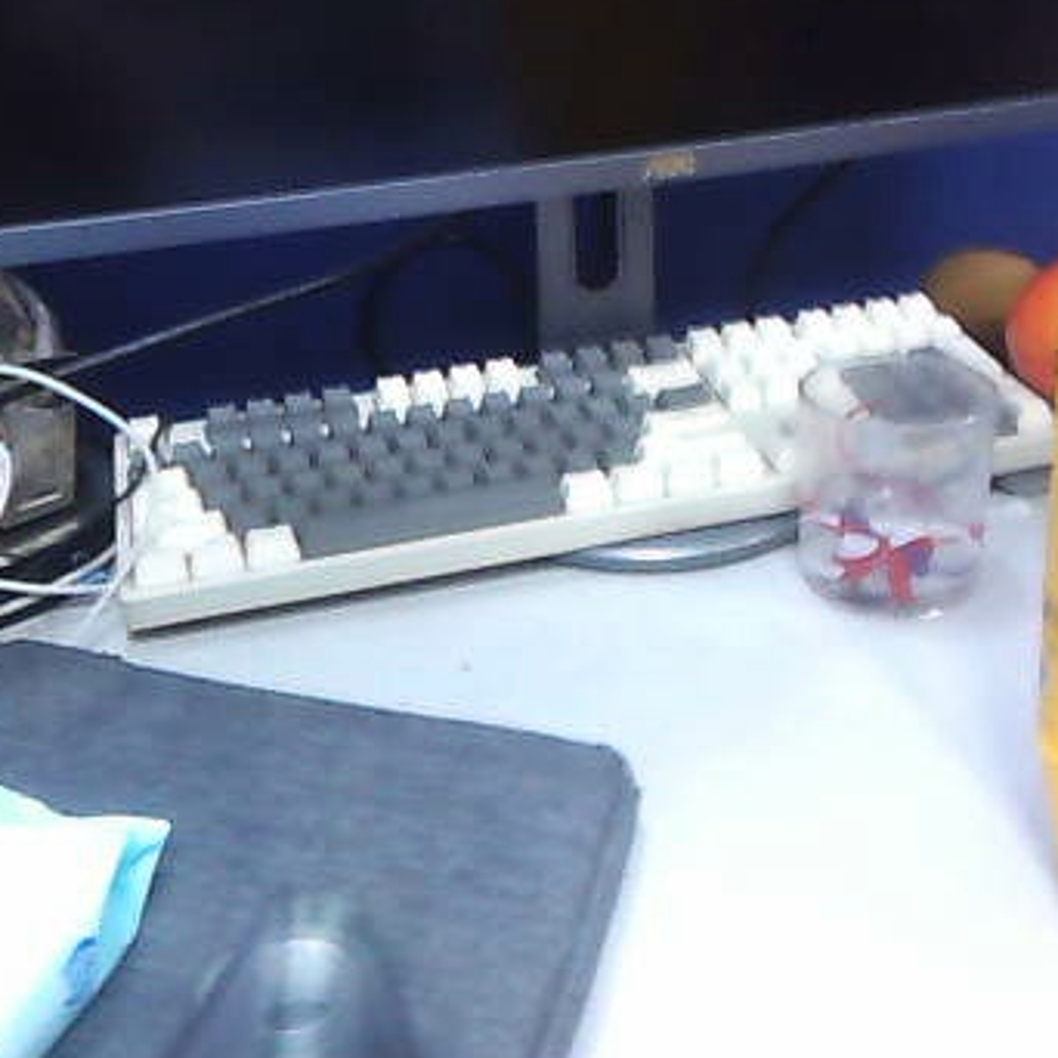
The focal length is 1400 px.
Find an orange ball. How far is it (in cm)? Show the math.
Position in the image: (1037, 310)
Opposite edges: (1030, 383), (1039, 269)
Apparent size = sqrt((1039 - 1030)**2 + (383 - 269)**2) = 114 px
Real size ~ 5.7 cm
Distance from the camera = focal length * real size / apparent size = 1400 * 5.7 / 114 = 70.0 cm
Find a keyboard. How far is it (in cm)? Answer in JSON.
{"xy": [304, 496], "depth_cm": 63.4}
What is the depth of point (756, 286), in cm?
79.2
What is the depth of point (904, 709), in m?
0.521
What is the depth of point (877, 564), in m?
0.565
